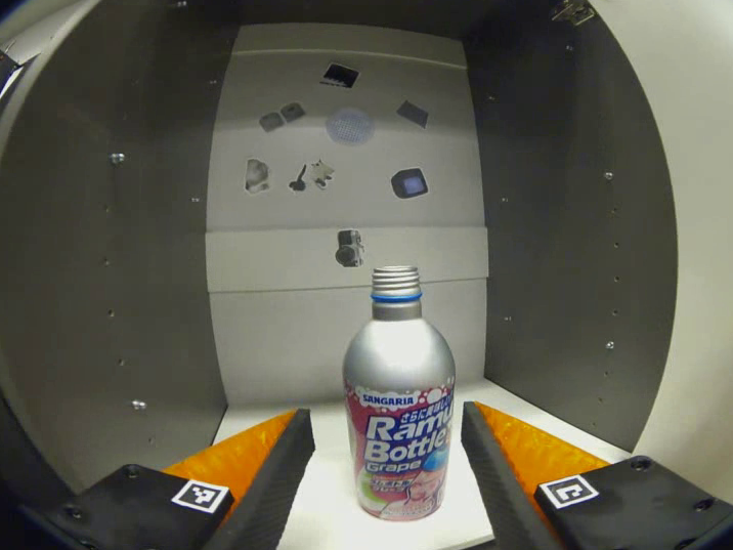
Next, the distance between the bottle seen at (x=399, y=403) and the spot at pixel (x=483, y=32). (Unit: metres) 0.544 m.
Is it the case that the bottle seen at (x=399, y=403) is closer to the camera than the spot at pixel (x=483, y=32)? Yes.
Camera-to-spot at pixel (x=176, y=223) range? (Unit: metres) 0.259 m.
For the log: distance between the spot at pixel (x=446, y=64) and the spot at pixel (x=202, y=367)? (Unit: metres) 0.577 m.
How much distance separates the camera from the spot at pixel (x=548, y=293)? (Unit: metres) 0.315 m.
